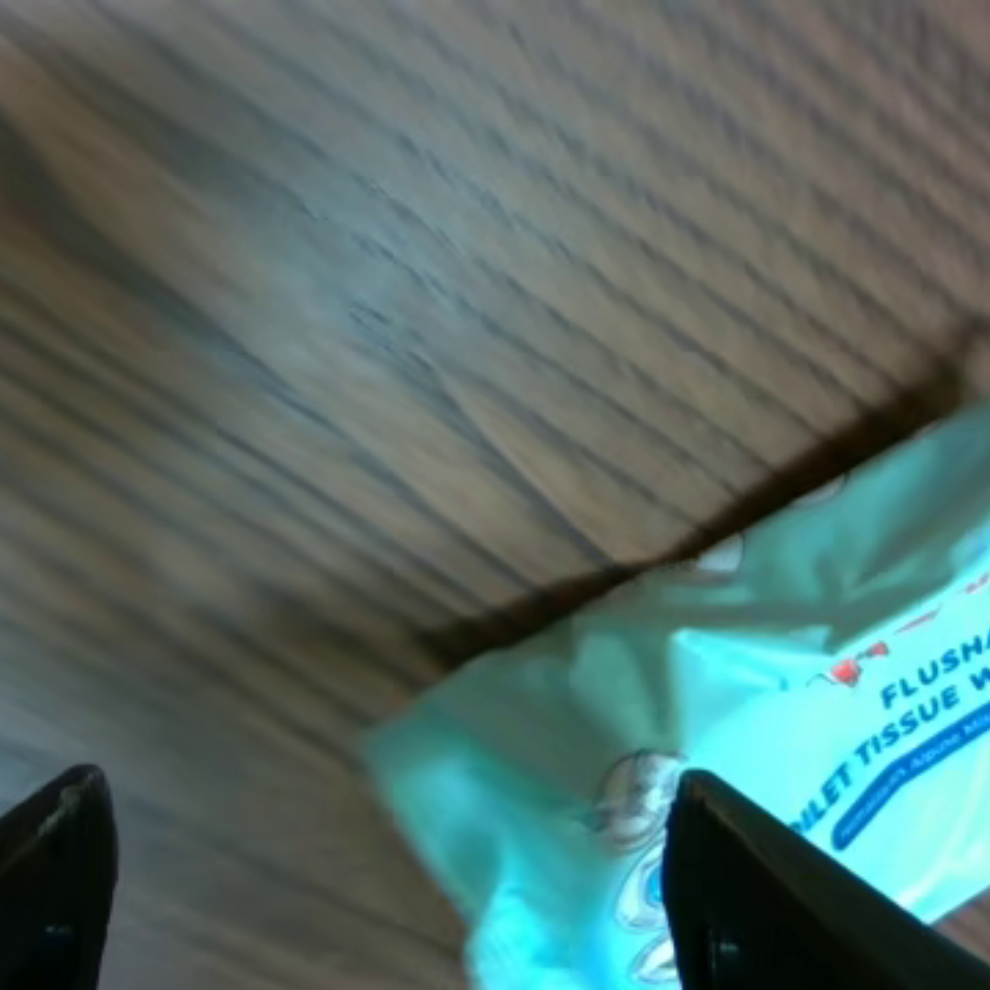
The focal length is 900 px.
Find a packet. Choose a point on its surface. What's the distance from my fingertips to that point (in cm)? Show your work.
Where the fingertips would meet: pixel (383, 818), depth ≈ 9.5 cm
Packet: pixel (867, 664), depth ≈ 12.3 cm
Forward = object depth - fingertip depth = 12.3 - 9.5 = 2.8 cm
Right of the fingertips ≈ 6.7 cm
Down from the fingertips ≈ -1.1 cm
Straight-line distance = √(forward² + right² + down²) = √(2.8² + 6.7² + (-1.1)²) = 7.3 cm
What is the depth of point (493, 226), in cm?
12.4
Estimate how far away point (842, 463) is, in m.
0.15
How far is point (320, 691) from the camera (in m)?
0.13
